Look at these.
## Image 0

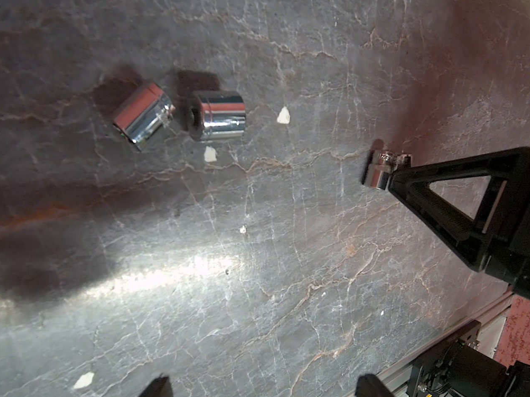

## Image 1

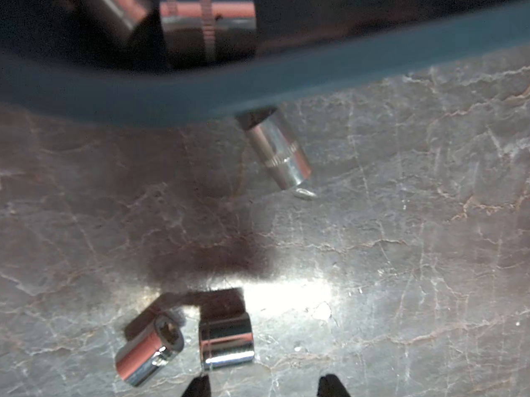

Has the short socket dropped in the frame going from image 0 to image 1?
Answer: yes
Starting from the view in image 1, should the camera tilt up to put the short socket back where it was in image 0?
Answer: no
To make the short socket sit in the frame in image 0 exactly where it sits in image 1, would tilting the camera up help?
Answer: yes
